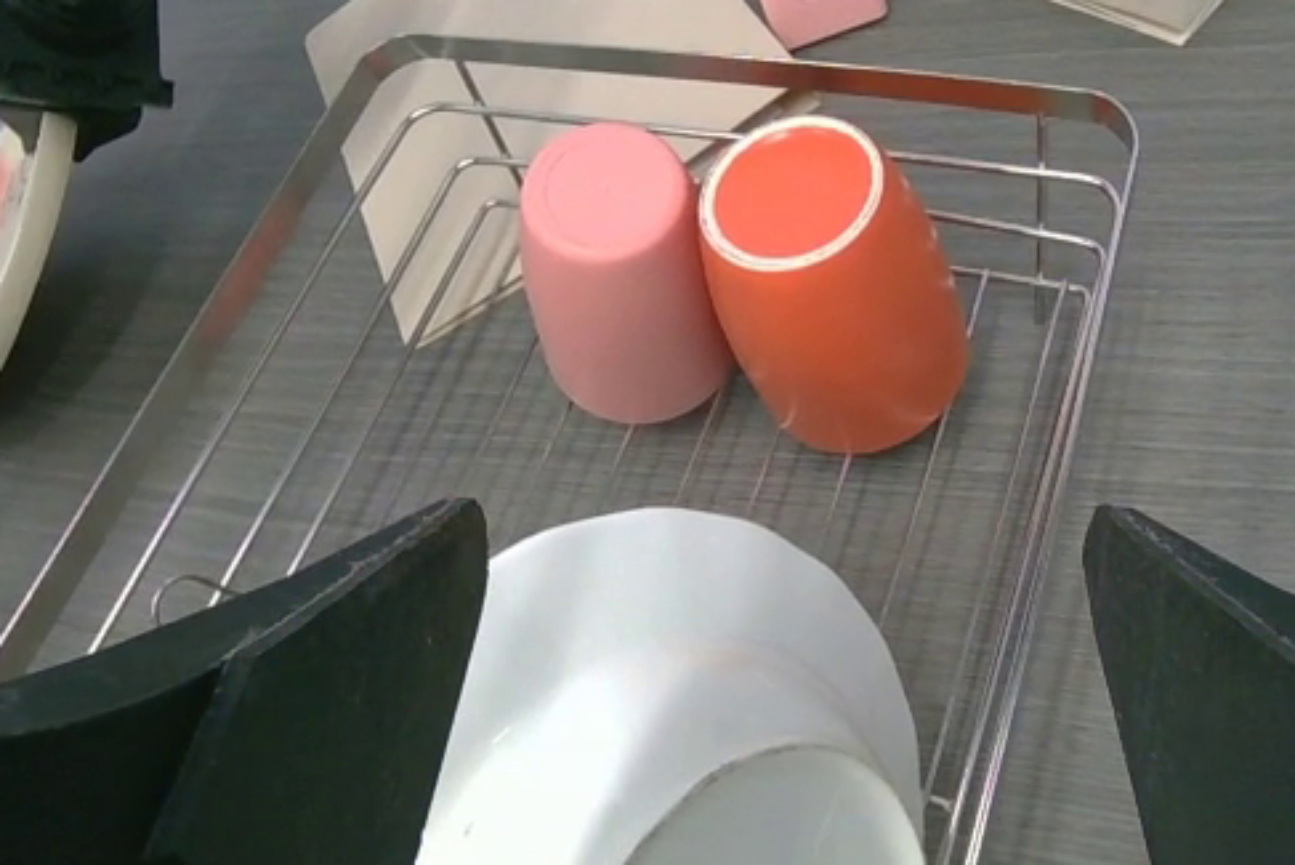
> Which side of the pink cup located at (615, 283) needs a block so the orange cup located at (823, 251) can't slide sideways into it, left or right, from the camera's view?
right
> Which sideways nudge to the pink cup located at (615, 283) is the risky one with the orange cup located at (823, 251) nearby, left or right from the camera's view?
right
